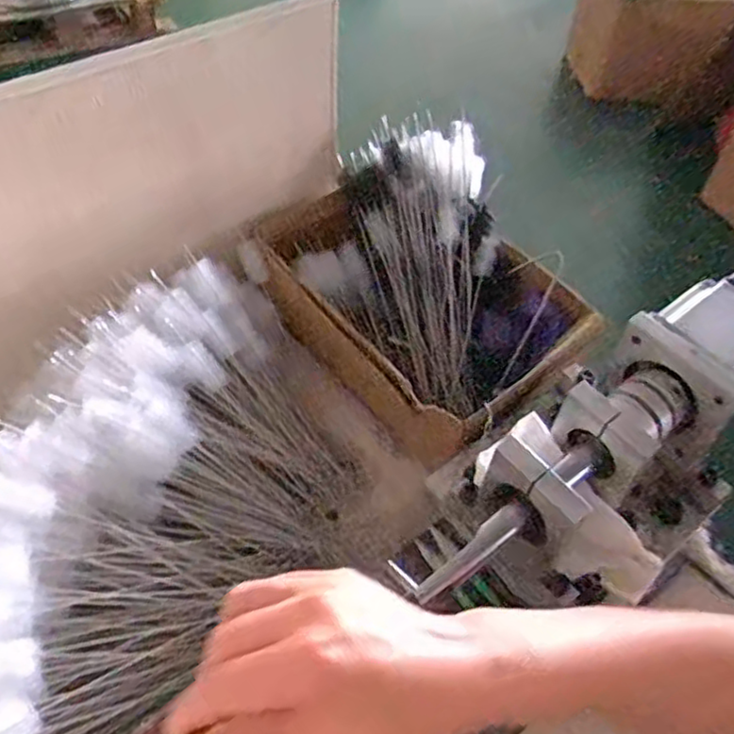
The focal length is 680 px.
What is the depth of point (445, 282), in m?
0.55
